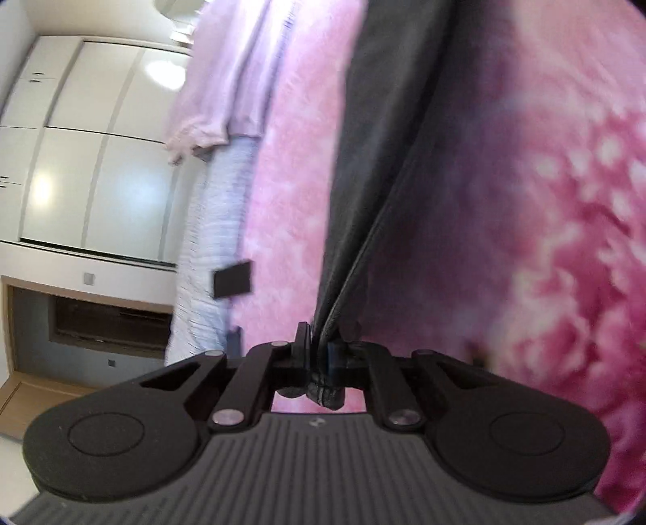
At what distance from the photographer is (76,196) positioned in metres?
1.540

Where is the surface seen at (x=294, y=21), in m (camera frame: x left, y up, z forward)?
(0.075, 0.778, 0.757)

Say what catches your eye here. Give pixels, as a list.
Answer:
- jeans (363, 182)

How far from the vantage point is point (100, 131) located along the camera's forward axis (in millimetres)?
1573

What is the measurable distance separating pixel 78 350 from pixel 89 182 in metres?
1.840

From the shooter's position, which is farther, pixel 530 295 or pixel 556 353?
pixel 530 295

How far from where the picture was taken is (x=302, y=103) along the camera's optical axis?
53.2cm

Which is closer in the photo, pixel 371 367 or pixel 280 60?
pixel 371 367

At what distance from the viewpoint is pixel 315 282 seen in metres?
0.371

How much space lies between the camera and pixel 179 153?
935 millimetres

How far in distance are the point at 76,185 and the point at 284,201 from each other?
1941 millimetres

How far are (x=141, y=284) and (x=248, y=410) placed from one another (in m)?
2.137

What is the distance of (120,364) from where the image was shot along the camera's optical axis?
249.4 cm

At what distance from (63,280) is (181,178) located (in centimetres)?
114.4

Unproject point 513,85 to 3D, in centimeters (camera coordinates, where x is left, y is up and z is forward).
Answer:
(-12.9, 11.3, 14.1)

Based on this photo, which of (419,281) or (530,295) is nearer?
(530,295)

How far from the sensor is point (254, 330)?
56.2 centimetres

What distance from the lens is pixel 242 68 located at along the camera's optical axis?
709mm
